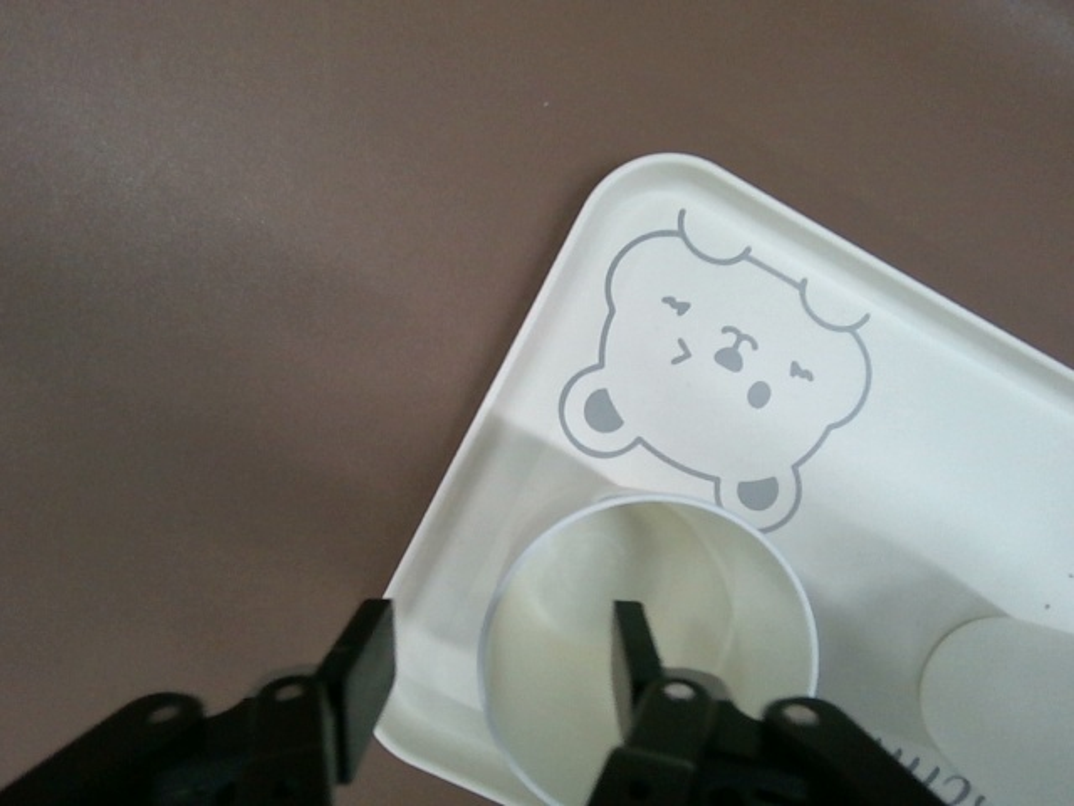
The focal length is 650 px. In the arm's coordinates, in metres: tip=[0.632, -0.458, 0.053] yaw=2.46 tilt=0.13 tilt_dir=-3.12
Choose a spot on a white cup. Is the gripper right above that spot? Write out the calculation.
White cup: at (563, 630)
Where the gripper would land: (500, 645)
Error right in the image ≈ 0.022 m
Error up in the image ≈ -0.012 m, ignoring height (the point only appears above the landing spot because of the viewpoint)
Image right, in the arm's axes = (cos(yaw), sin(yaw)) = (cos(2.46), sin(2.46)) = (-0.777, 0.630)
Image up, in the arm's axes = (-sin(yaw), cos(yaw)) = (-0.630, -0.777)
Move = error right × image right + error up × image up = 0.022 × (-0.777, 0.630) + (-0.012) × (-0.630, -0.777) = (-0.010, 0.023) m
Target = tip + move = (0.632, -0.458) + (-0.010, 0.023) = (0.622, -0.435) m
Length of the move = √((-0.010)² + 0.023²) = 0.025 m
Lined up (within 0.02 m)? 0.025 ≥ 0.02, so no
